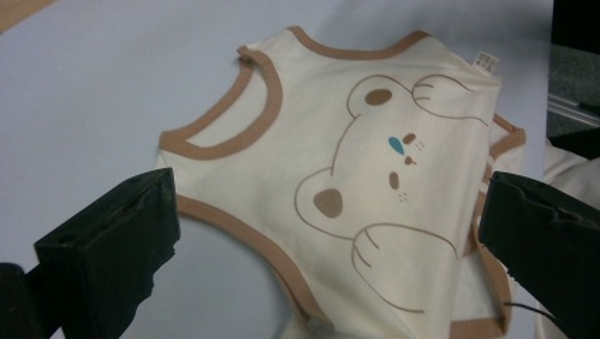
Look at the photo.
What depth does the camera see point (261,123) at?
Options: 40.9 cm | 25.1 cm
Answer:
25.1 cm
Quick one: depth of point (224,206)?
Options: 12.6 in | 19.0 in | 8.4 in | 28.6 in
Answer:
8.4 in
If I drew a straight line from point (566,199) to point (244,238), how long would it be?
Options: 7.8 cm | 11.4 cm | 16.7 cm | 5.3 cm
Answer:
16.7 cm
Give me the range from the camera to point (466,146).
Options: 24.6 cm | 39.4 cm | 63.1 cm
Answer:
24.6 cm
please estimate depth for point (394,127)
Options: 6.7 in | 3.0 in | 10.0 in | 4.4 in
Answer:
10.0 in
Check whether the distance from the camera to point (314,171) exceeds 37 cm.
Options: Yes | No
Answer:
No
